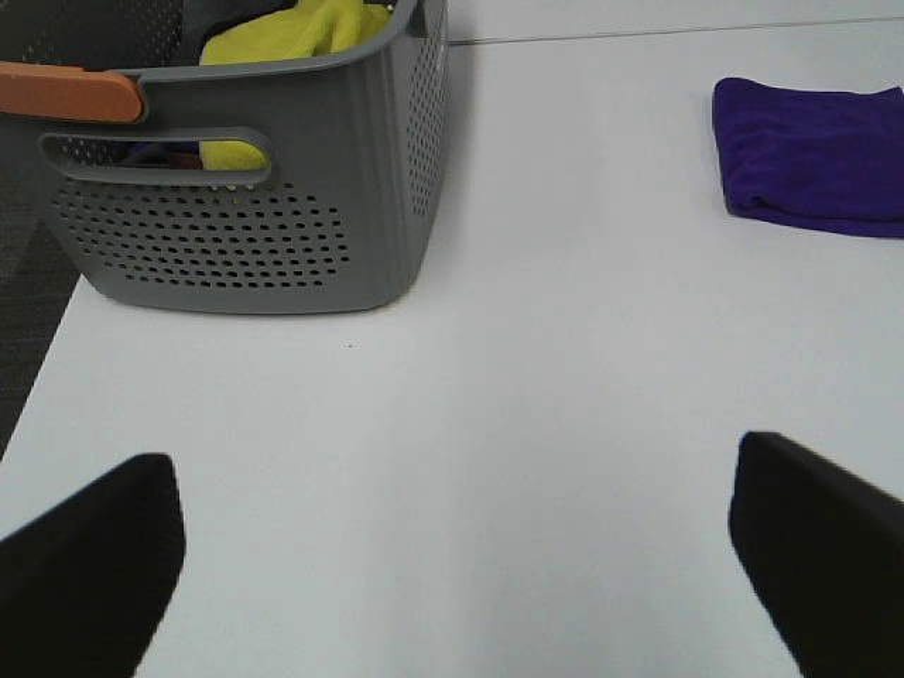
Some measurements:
Work out how the tool tip must move in its own frame to touch the yellow cloth at [304, 34]. Use a full sentence.
=> The TCP reaches the yellow cloth at [304, 34] after a tool-frame translation of 93mm to the left, 77mm up and 413mm forward.
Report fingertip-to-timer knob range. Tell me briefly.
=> The camera can't see the timer knob from here.
How far in front of the tool tip does the orange handle sit along the tool axis, ignoring sideways offset? Use a full sentence.
=> The along-axis distance from the fingertips to the orange handle works out to 241mm.
